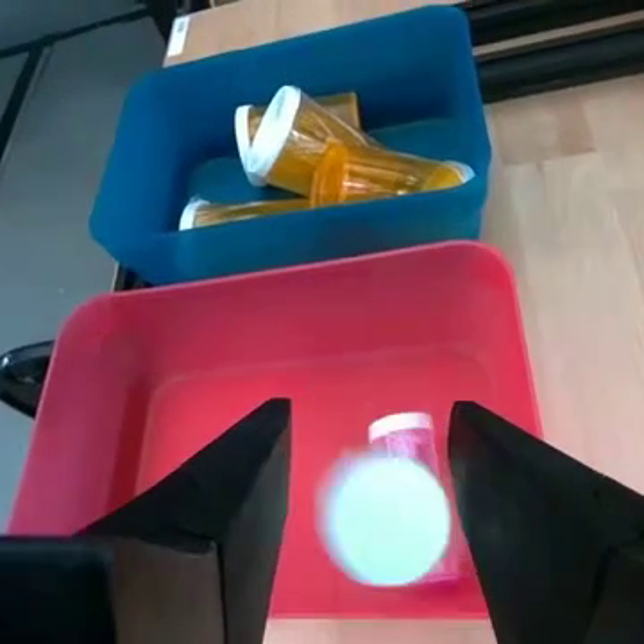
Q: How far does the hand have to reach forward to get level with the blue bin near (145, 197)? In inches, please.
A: 8.3
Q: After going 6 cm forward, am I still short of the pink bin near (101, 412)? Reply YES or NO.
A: YES
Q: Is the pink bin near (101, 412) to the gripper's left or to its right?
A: left
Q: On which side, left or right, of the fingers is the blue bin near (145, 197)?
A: left
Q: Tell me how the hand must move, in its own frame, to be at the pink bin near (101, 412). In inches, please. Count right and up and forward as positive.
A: [-4.1, -2.4, 4.8]
